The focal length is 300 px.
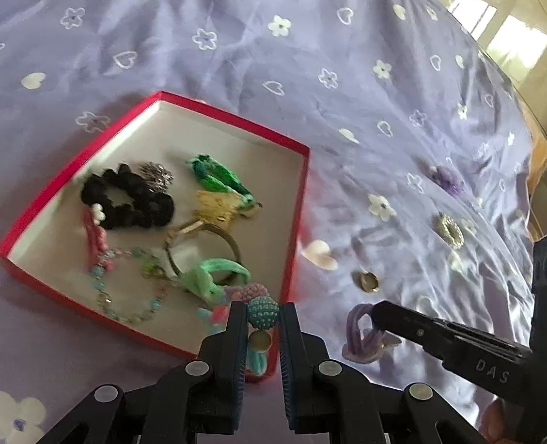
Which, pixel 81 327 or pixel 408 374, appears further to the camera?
pixel 408 374

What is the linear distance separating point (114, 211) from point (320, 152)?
0.289m

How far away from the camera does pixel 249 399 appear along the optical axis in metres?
0.159

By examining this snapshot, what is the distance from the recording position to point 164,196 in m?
0.247

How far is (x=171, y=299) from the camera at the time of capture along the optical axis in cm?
20.2

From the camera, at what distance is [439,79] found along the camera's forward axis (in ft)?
1.852

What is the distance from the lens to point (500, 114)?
0.630 metres

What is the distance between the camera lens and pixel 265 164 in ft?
1.156

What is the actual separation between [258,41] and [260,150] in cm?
25.2

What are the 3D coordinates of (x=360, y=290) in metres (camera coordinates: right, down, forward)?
(0.085, 0.066, 0.277)

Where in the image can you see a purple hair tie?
(356,336)

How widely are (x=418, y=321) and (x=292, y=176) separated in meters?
0.231

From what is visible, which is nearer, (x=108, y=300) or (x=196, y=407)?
(x=196, y=407)

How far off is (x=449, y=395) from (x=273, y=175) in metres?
0.303

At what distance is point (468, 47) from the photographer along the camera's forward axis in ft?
1.952

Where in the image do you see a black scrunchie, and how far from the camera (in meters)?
[128, 198], 0.241 meters

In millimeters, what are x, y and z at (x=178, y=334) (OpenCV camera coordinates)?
(-65, 77, 188)

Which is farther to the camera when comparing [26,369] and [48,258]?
[48,258]

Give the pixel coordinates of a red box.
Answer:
[292, 227]

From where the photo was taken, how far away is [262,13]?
432mm

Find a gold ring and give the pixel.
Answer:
(366,281)
